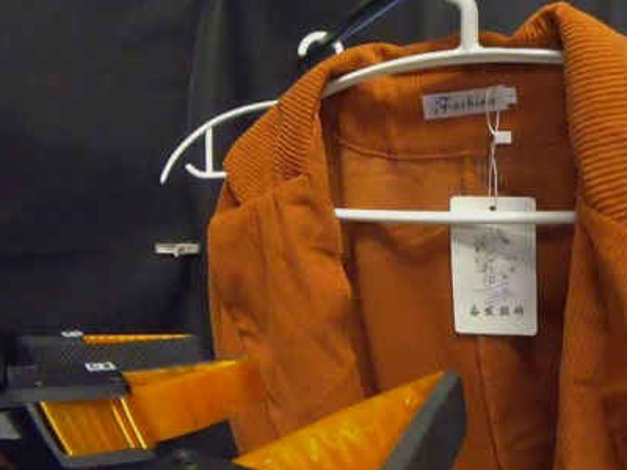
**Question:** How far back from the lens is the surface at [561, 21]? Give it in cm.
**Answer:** The depth is 18.9 cm.

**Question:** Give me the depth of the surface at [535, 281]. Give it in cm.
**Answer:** 25.6 cm, roughly.

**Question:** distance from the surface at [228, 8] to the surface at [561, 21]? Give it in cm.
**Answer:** The distance is about 106.0 cm.

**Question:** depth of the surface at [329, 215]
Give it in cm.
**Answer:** About 29.1 cm.

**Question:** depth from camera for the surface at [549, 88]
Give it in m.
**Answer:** It's roughly 0.220 m from the lens.

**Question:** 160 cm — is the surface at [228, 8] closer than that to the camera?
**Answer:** yes

